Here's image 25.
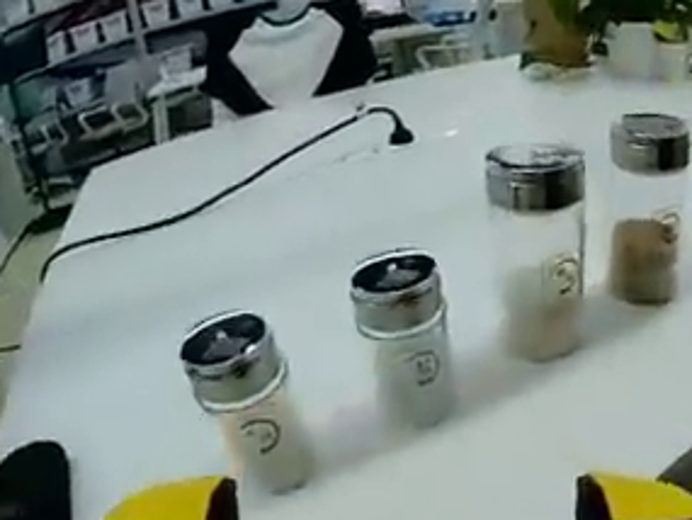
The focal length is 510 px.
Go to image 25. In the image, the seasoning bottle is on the right.
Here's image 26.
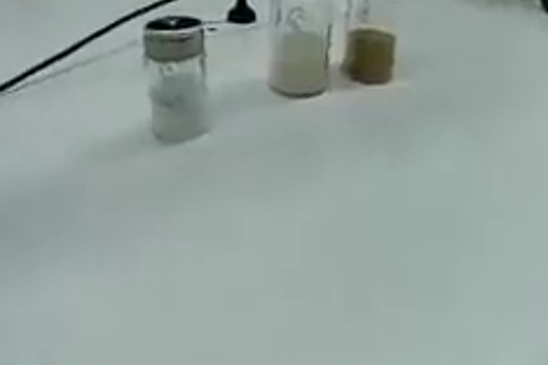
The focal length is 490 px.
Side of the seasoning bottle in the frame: left.
